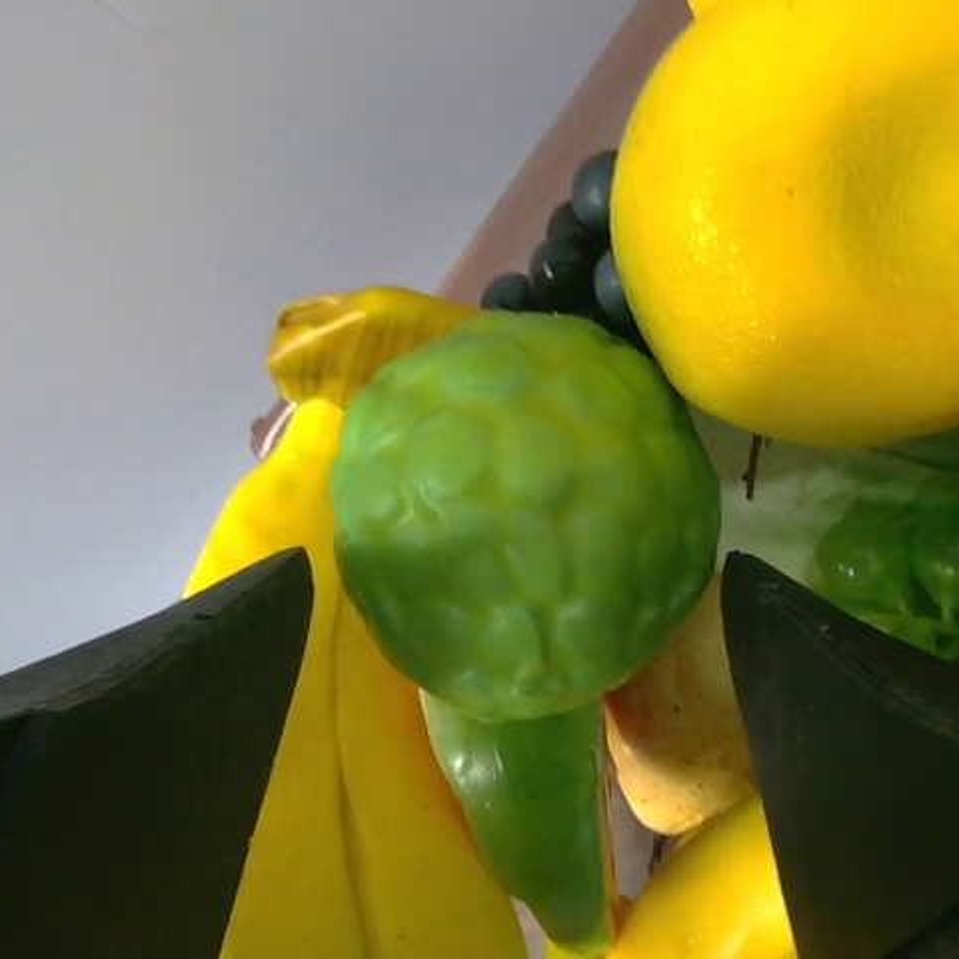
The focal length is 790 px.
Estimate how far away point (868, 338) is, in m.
0.103
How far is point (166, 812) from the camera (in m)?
0.095
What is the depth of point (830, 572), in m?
0.174
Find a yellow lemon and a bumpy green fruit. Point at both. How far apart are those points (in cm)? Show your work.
Yellow lemon: at (874, 204), depth ≈ 10.1 cm
Bumpy green fruit: at (528, 490), depth ≈ 11.8 cm
Gap across the image ≈ 5.9 cm
Depth gap = 11.8 − 10.1 = 1.7 cm
Distance = √(gap across the image² + depth gap²) = √(5.9² + 1.7²) = 6.1 cm
